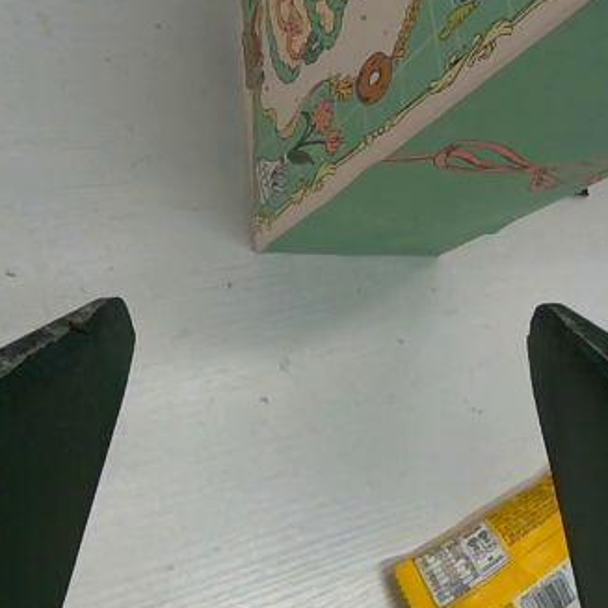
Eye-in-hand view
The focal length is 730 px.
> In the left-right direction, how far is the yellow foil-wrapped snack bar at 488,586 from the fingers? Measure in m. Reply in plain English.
Around 0.07 metres to the right.
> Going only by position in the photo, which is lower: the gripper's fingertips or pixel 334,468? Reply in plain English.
In the photo, pixel 334,468 appears lower than the gripper's fingertips.
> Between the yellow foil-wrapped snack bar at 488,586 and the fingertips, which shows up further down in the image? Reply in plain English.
The yellow foil-wrapped snack bar at 488,586 is further down in the image.
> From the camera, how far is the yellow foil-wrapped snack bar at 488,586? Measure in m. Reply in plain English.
Maybe 0.34 metres.
